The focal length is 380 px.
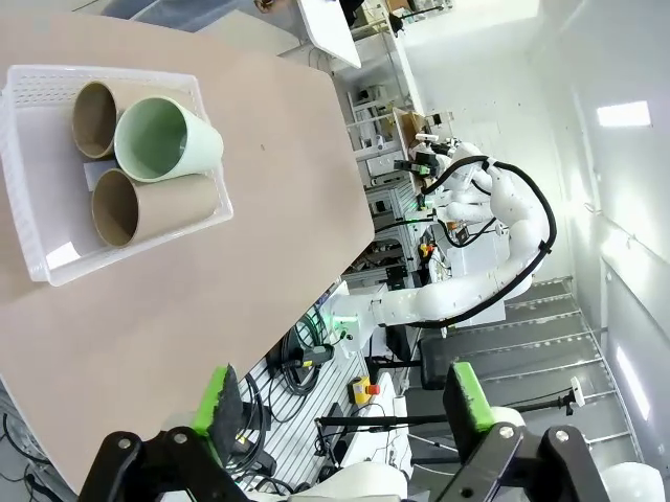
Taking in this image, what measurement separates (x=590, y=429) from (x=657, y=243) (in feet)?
5.74

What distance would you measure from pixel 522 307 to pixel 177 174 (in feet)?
15.46

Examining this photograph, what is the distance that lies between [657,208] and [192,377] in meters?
3.05

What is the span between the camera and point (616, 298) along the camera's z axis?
3001mm

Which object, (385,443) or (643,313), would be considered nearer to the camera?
(385,443)

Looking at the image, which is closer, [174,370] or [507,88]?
[174,370]

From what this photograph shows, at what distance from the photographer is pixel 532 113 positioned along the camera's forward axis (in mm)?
4005

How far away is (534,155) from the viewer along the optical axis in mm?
4167

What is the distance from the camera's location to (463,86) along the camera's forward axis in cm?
422.3

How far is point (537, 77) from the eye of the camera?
12.559 ft

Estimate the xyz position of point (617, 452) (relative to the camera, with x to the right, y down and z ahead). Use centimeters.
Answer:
(246.9, 172.1, 231.7)

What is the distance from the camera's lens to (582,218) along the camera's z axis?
3640 millimetres

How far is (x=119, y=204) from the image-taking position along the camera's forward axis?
39.7 cm

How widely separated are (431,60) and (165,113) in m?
4.51

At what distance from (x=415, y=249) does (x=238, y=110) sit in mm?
2064

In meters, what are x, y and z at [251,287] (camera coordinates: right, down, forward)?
(-0.142, 0.054, 0.639)

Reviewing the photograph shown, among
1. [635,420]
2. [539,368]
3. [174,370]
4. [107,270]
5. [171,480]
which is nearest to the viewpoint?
[171,480]

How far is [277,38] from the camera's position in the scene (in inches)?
105.44

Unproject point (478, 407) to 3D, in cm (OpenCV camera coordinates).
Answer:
(4.4, 4.7, 10.5)

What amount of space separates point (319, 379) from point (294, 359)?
200mm

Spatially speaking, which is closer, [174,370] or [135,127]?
[135,127]

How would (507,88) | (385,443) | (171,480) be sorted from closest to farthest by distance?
(171,480) → (385,443) → (507,88)

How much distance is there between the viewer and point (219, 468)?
0.277 ft
